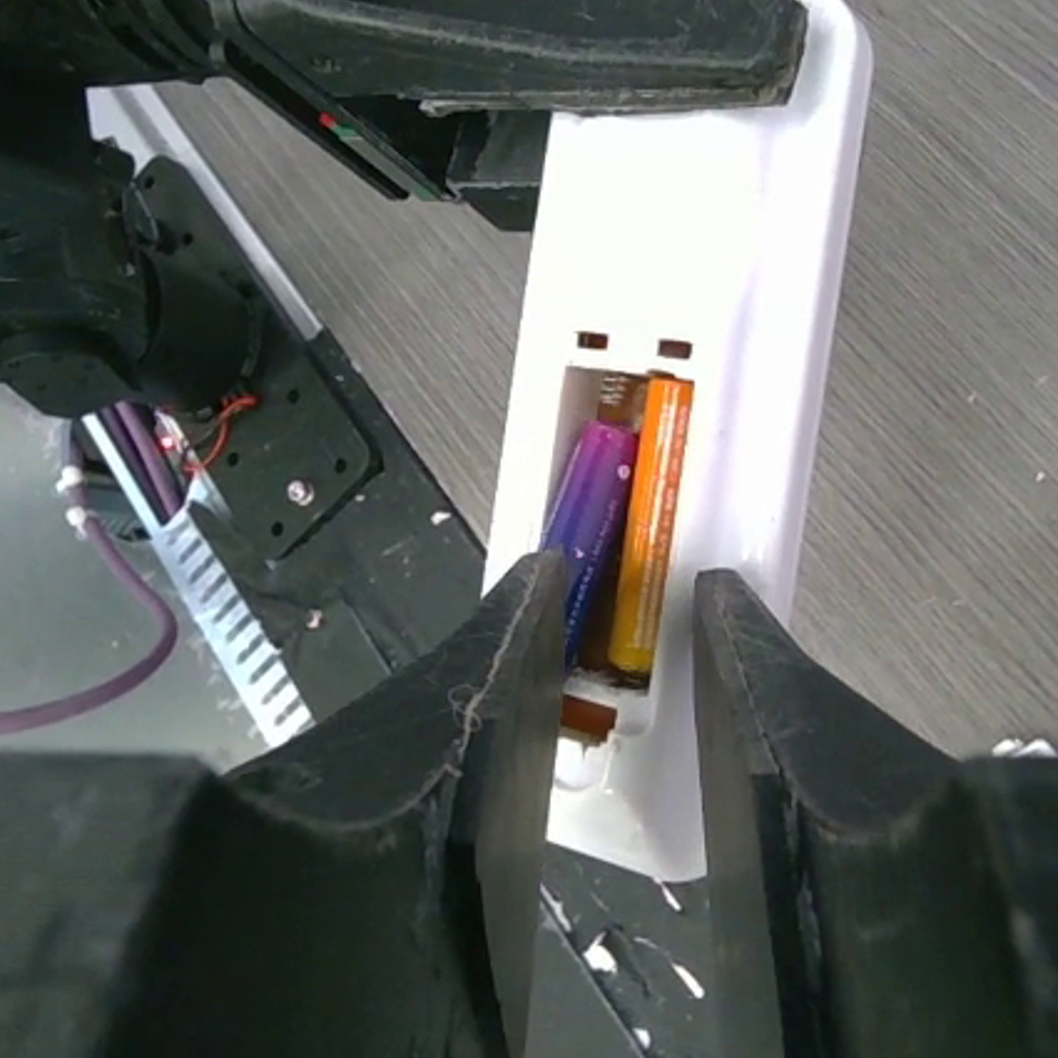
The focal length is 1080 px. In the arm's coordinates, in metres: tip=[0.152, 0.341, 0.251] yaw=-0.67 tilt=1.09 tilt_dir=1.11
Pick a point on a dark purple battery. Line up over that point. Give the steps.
Dark purple battery: pixel (583, 529)
Spot straight below the gripper: (640, 588)
Gap right in the picture ≈ -0.006 m
Gap up in the picture ≈ 0.008 m
Picture right, in the arm's axes = (cos(yaw), sin(yaw)) = (cos(-0.67), sin(-0.67)) = (0.784, -0.621)
Picture up, in the arm's axes = (-sin(yaw), cos(yaw)) = (0.621, 0.784)
Move = gap right * picture right + gap up * picture up = -0.006 * (0.784, -0.621) + 0.008 * (0.621, 0.784) = (0.000, 0.010) m
Target = tip + move = (0.152, 0.341) + (0.000, 0.010) = (0.152, 0.351) m
Distance to move = sqrt(0.000^2 + 0.010^2) = 0.010 m
Lined up before moving (within 0.02 m)? 0.010 < 0.02, so yes
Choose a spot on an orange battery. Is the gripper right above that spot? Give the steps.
Orange battery: pixel (665, 429)
Spot straight below the gripper: (640, 588)
Gap right in the picture ≈ 0.005 m
Gap up in the picture ≈ 0.023 m
Picture right, in the arm's axes = (cos(yaw), sin(yaw)) = (cos(-0.67), sin(-0.67)) = (0.784, -0.621)
Picture up, in the arm's axes = (-sin(yaw), cos(yaw)) = (0.621, 0.784)
Move = gap right * picture right + gap up * picture up = 0.005 * (0.784, -0.621) + 0.023 * (0.621, 0.784) = (0.018, 0.015) m
Target = tip + move = (0.152, 0.341) + (0.018, 0.015) = (0.170, 0.356) m
Distance to move = sqrt(0.018^2 + 0.015^2) = 0.023 m
Lined up (within 0.02 m)? 0.023 >= 0.02, so no
